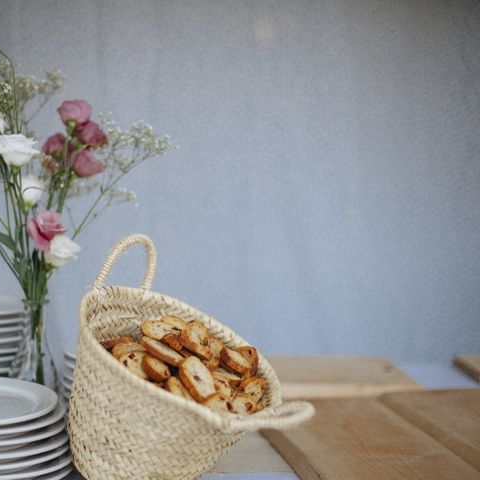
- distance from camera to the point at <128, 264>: 229 cm.
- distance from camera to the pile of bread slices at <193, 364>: 147 cm.
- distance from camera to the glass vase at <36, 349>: 173 cm.
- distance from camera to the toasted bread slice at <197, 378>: 146 cm.
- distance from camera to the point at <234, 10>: 228 cm.
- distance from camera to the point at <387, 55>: 235 cm.
